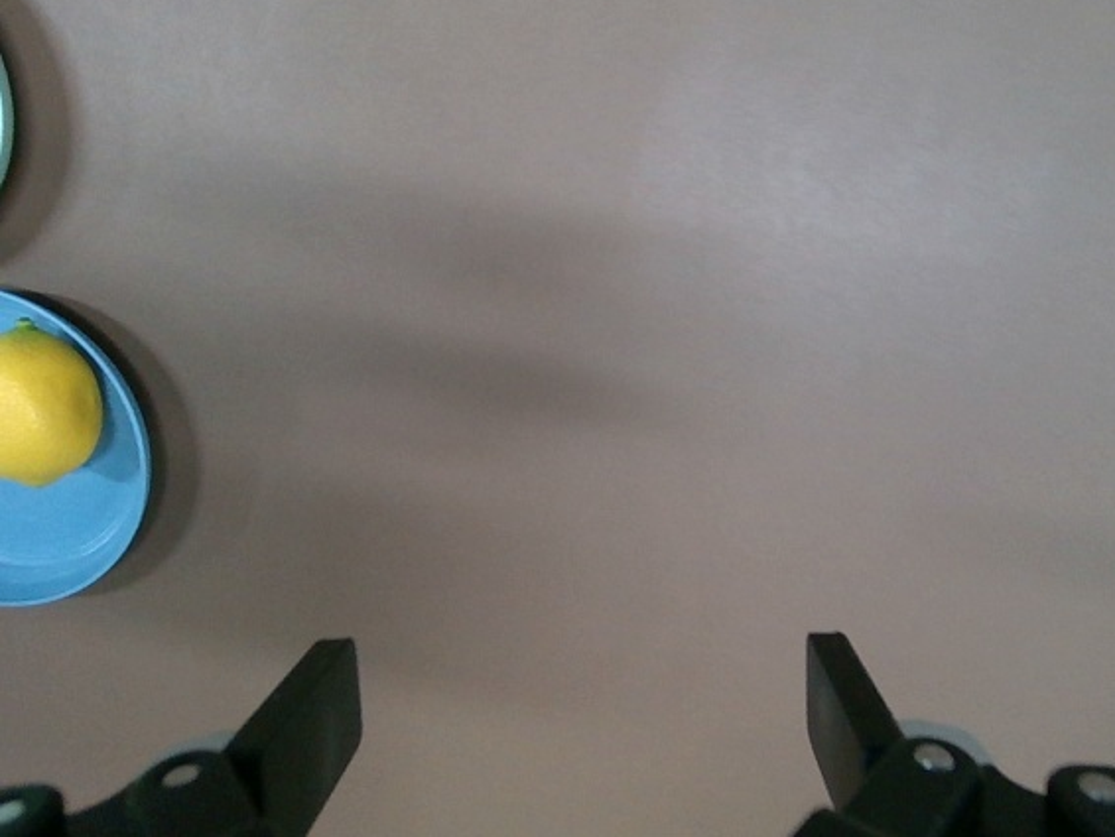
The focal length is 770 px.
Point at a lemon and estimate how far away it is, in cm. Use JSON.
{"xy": [50, 392], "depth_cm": 41.6}
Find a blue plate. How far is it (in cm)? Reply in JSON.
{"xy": [67, 530], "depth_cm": 47.1}
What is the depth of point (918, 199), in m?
0.415
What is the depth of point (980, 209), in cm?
41.4
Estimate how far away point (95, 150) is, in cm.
43.5
